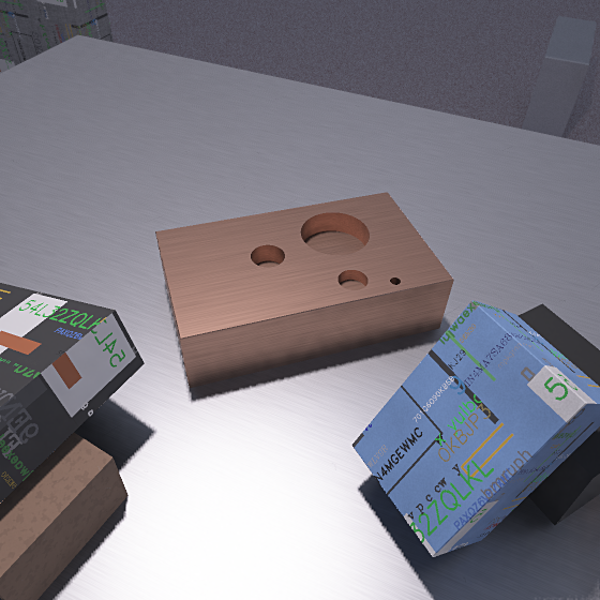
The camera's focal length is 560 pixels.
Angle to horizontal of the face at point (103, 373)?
72°
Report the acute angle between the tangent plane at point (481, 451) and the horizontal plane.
53°
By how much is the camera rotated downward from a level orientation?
45°
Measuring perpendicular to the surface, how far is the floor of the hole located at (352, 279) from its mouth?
0.9 cm
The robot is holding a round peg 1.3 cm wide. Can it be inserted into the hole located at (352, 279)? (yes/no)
yes
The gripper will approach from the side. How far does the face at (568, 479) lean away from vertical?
0°
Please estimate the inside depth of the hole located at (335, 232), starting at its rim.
1.6 cm
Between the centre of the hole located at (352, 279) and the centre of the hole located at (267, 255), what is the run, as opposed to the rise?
5.8 cm
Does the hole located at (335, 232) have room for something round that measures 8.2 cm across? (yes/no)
no
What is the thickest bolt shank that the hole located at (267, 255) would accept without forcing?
2.2 cm
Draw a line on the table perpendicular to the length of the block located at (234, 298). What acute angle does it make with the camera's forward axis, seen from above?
18°
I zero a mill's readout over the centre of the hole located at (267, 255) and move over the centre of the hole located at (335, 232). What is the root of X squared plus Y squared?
5.1 cm
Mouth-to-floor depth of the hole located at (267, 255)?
1.4 cm
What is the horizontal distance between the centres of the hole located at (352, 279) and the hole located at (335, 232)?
4.8 cm
